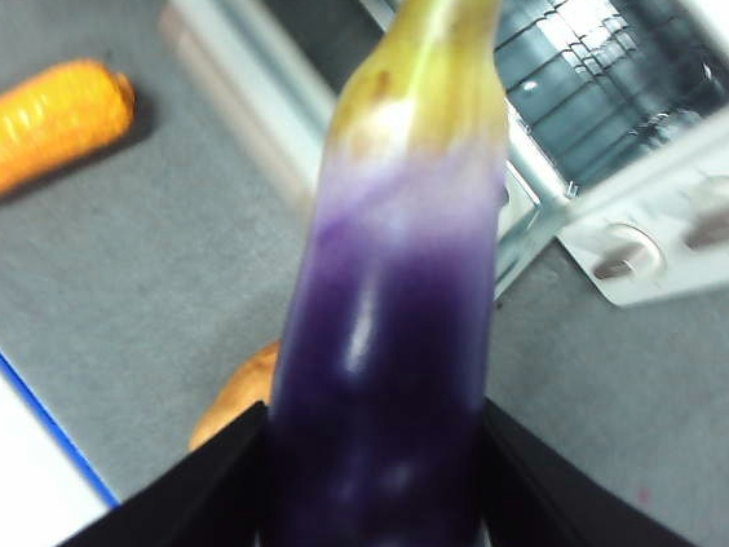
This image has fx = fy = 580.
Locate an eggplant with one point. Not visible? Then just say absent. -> (390, 294)
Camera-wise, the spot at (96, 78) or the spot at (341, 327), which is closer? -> The spot at (341, 327)
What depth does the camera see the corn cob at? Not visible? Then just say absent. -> Around 12.6 inches
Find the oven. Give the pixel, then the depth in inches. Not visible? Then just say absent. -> (668, 230), 11.9 inches
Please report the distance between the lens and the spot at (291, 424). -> Around 3.7 inches
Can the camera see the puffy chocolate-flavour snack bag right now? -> No
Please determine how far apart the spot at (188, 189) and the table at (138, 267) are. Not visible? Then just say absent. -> Around 2.2 inches
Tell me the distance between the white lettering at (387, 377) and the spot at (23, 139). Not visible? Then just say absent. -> absent
